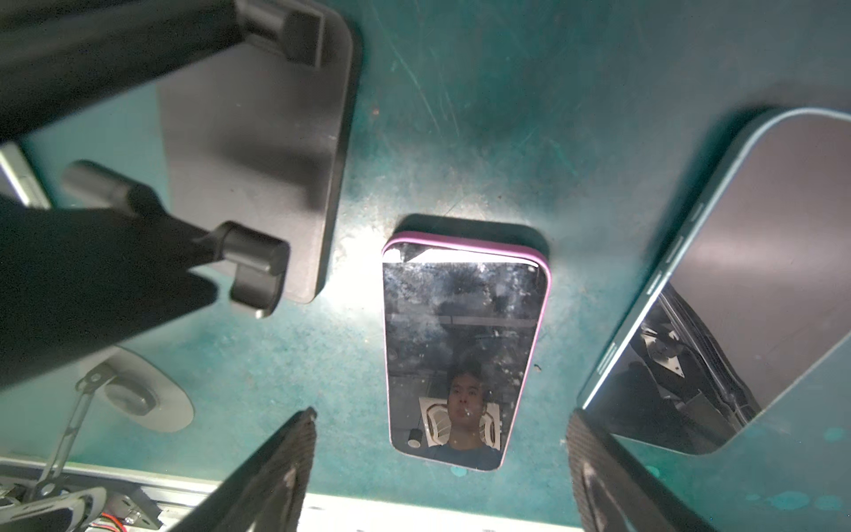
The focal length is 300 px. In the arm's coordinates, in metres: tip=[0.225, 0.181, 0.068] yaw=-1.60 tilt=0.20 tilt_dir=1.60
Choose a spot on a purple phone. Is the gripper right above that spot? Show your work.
Purple phone: pixel (465, 291)
Going straight down, the gripper lands at: (458, 318)
Gap right in the image ≈ 0.003 m
Gap up in the image ≈ 0.015 m
Image right, in the arm's axes = (cos(yaw), sin(yaw)) = (cos(-1.60), sin(-1.60)) = (-0.029, -1.000)
Image up, in the arm's axes = (-sin(yaw), cos(yaw)) = (1.000, -0.029)
Move = gap right × image right + gap up × image up = 0.003 × (-0.029, -1.000) + 0.015 × (1.000, -0.029) = (0.015, -0.003) m
Target = tip + move = (0.225, 0.181) + (0.015, -0.003) = (0.240, 0.178) m
Length of the move = √(0.015² + (-0.003)²) = 0.015 m
Lined up (within 0.02 m)? 0.015 < 0.02, so yes
